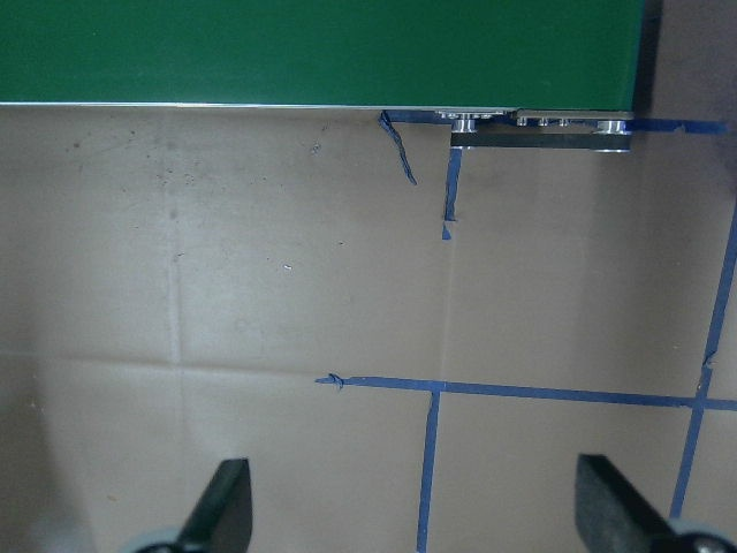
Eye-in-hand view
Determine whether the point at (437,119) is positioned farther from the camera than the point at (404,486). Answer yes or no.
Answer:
No.
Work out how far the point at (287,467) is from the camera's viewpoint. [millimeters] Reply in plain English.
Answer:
The image puts the point at (287,467) at a depth of 532 millimetres.
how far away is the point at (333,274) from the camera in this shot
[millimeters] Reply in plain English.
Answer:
Measured from the camera, the point at (333,274) is 482 millimetres away.
